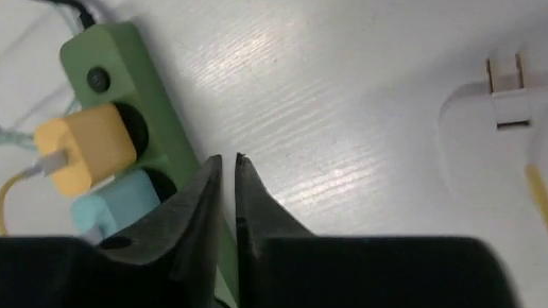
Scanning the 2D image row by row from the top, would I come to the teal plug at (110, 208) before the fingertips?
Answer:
No.
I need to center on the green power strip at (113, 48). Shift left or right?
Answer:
My answer: left.
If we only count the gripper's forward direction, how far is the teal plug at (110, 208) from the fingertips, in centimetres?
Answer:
2.0 cm in the pointing direction.
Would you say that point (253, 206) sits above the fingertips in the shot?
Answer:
No.
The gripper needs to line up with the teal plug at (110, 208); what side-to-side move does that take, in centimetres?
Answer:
Approximately 6.4 cm to the left.
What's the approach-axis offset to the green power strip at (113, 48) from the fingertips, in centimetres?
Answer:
The green power strip at (113, 48) is 10.5 cm ahead.
